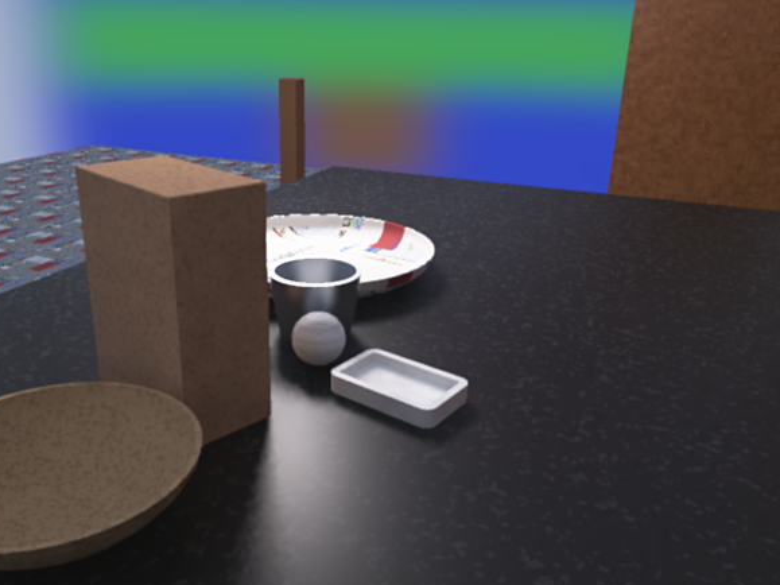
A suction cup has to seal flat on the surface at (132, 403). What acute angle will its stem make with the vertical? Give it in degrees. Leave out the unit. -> 59
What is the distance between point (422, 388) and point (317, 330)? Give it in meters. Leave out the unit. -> 0.085
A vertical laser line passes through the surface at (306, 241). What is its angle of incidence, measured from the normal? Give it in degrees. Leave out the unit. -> 1
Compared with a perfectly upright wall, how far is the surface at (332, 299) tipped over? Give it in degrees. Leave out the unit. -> 8
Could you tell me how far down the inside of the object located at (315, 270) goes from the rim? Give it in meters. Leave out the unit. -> 0.051
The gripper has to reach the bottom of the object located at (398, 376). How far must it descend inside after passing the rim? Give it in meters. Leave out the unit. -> 0.008
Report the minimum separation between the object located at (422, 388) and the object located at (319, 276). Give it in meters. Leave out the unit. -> 0.044
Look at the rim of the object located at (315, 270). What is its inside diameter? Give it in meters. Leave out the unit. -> 0.067
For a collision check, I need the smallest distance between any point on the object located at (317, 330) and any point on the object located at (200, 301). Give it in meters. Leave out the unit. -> 0.055
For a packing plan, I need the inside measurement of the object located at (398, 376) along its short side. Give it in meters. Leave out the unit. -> 0.042
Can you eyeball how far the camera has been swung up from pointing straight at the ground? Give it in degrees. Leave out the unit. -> 69
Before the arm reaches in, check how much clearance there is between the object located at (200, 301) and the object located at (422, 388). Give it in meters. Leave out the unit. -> 0.052
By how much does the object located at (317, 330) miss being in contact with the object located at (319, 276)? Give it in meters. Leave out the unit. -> 0.005
